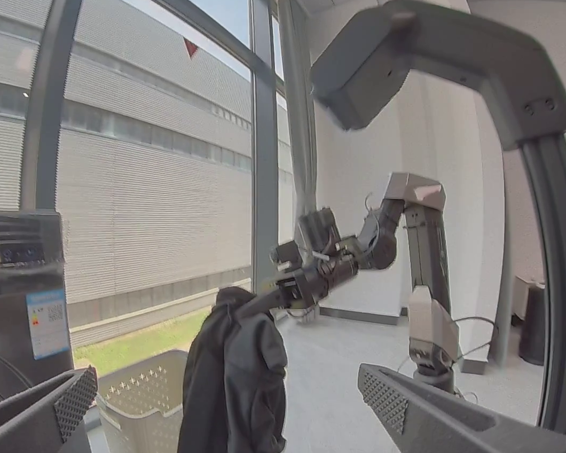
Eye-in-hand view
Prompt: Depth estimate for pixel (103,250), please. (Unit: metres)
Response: 0.864 m

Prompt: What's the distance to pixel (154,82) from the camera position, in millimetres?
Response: 1023 mm

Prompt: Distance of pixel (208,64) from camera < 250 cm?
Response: Yep

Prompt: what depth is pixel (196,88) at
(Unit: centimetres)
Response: 125.8 cm

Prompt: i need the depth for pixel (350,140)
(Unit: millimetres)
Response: 2107 mm

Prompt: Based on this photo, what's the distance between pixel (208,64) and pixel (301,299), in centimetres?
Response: 142.2 cm

